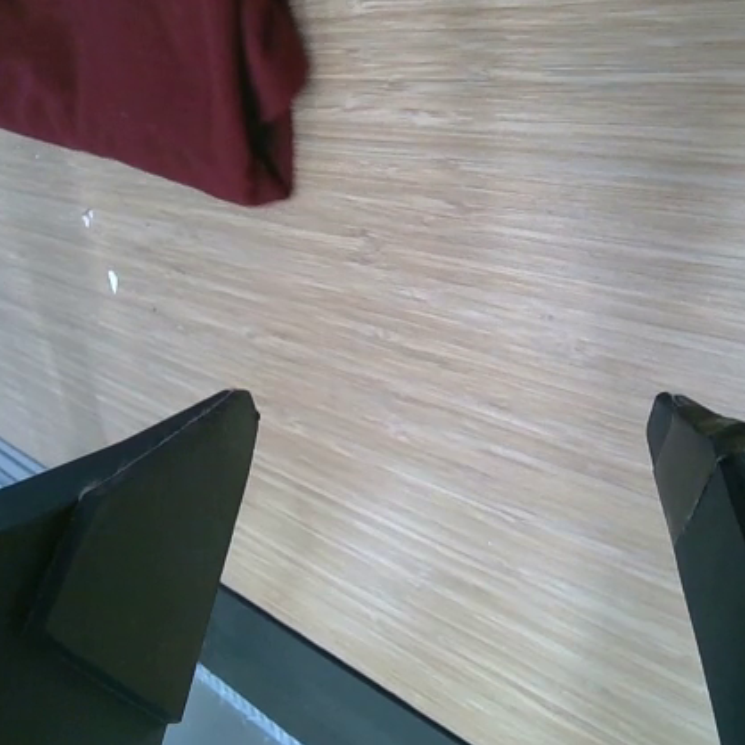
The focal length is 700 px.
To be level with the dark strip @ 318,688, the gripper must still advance 0.026 m.
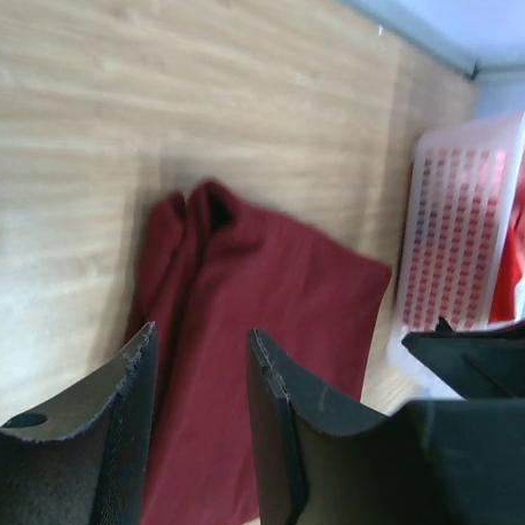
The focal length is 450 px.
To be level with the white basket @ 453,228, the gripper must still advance 0.241 m.
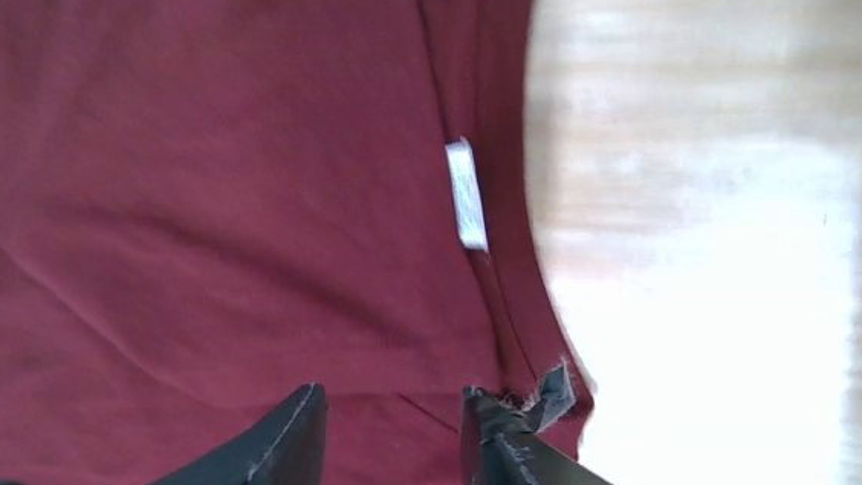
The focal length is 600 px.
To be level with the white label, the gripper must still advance 0.085 m.
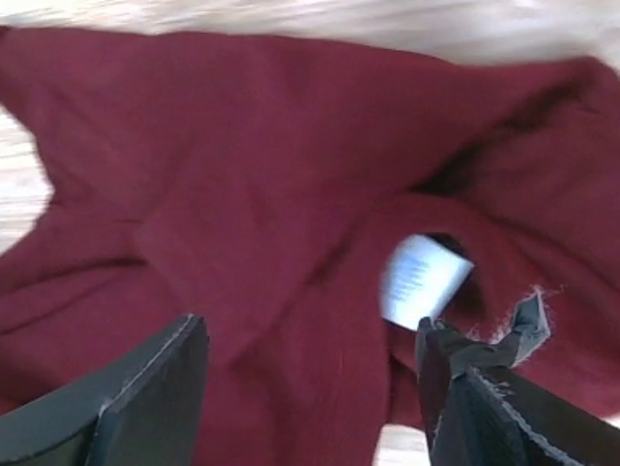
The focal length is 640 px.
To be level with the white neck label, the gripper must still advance 0.042 m.
